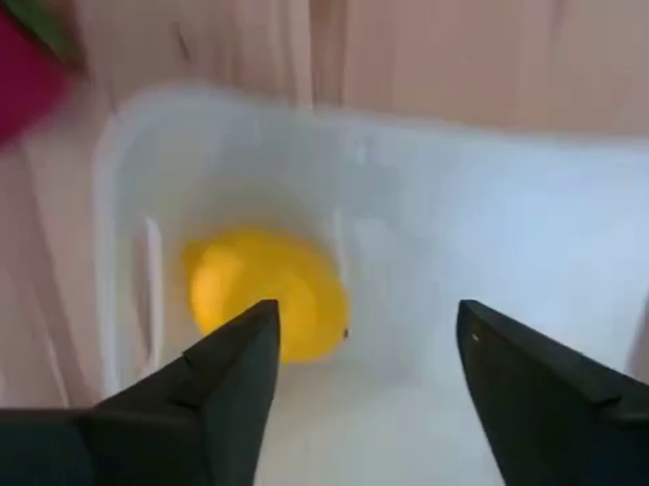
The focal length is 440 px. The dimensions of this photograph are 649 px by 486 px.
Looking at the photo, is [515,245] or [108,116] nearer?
[108,116]

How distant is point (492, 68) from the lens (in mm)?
189

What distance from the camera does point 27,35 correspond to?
13.2 cm

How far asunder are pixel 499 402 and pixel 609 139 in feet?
0.576

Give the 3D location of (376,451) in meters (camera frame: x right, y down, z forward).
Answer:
(0.030, 0.118, 0.245)

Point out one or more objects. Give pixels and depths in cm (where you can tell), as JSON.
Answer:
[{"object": "yellow lemon", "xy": [264, 292]}, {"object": "tray", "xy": [548, 215], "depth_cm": 21.1}]

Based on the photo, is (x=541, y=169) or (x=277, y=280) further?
(x=541, y=169)

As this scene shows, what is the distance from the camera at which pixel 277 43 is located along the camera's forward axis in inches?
7.06

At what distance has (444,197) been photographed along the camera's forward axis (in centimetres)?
20.4

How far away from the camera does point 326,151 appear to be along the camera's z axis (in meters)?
0.193

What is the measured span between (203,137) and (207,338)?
126mm

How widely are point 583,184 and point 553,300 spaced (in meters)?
0.062

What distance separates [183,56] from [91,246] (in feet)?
0.302

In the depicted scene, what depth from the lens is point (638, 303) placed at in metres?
0.232

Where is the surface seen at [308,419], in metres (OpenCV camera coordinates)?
(-0.008, 0.095, 0.234)

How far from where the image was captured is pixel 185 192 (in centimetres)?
19.3

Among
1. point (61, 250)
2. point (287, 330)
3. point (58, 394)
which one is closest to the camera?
point (287, 330)

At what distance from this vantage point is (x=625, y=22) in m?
0.188
